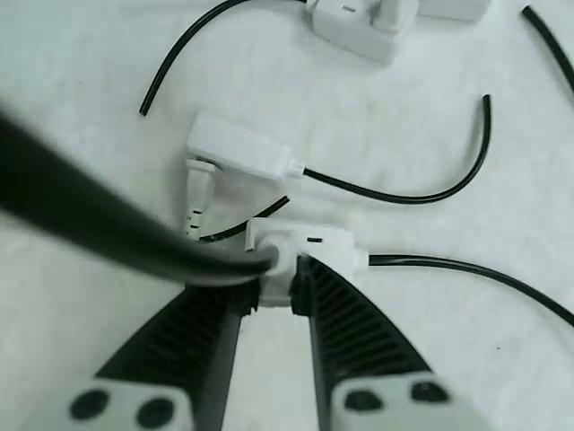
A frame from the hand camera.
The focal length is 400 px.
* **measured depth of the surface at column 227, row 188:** 21 cm
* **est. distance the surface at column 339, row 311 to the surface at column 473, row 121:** 14 cm
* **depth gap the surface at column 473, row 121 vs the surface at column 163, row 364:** 12 cm
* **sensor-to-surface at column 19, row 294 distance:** 21 cm
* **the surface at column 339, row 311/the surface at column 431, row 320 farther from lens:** the surface at column 431, row 320
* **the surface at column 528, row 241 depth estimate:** 19 cm
